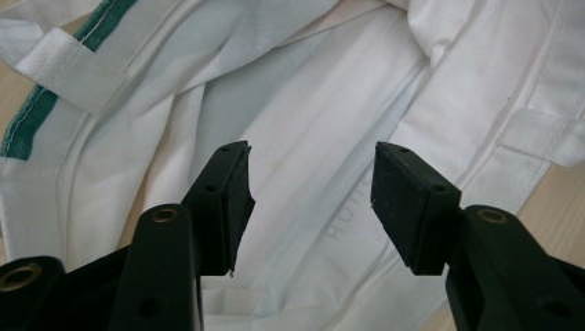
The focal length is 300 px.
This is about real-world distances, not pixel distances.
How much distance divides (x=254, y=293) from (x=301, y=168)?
0.271 feet

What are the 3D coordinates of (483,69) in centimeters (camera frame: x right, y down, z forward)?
(11.4, -5.7, 17.8)

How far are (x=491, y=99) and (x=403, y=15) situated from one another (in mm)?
91

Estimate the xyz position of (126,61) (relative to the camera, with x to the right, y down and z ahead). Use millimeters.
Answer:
(-81, -51, 144)

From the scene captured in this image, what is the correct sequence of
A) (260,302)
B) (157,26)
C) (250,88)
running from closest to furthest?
(157,26)
(260,302)
(250,88)

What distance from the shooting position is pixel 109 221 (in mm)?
153

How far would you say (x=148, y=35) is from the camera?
0.483ft

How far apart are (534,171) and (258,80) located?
0.18 metres

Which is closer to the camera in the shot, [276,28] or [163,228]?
[163,228]

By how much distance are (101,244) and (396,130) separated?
0.18m

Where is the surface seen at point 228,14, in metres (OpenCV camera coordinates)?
(-0.037, -0.088, 0.174)

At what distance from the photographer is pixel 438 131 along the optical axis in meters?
0.18

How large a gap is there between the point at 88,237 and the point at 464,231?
6.41 inches

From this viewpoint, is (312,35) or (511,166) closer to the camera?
(511,166)

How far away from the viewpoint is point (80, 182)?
14.7 cm

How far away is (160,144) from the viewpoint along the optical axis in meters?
0.19

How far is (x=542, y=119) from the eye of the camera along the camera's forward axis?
0.508ft

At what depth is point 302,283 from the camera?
0.517ft

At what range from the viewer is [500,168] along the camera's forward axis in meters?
0.16

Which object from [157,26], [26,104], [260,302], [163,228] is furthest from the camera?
[260,302]

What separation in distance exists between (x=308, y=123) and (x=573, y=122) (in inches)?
5.56

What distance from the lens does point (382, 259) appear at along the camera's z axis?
16.0cm

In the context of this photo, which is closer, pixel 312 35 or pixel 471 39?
pixel 471 39
